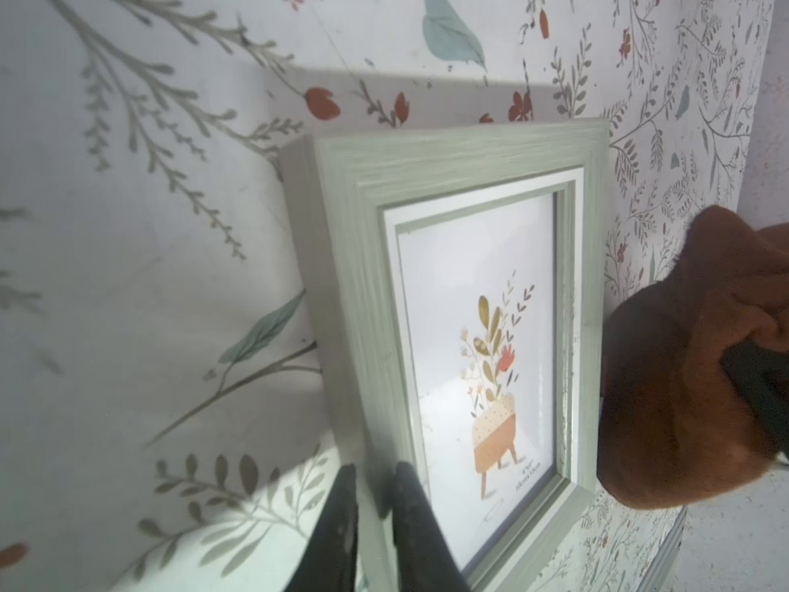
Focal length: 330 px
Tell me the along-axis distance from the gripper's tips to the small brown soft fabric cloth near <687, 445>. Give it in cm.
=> 5.5 cm.
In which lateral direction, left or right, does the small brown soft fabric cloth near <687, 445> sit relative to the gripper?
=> Right.
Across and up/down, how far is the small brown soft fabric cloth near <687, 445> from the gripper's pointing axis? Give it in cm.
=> Right: 15.5 cm / down: 5.3 cm.
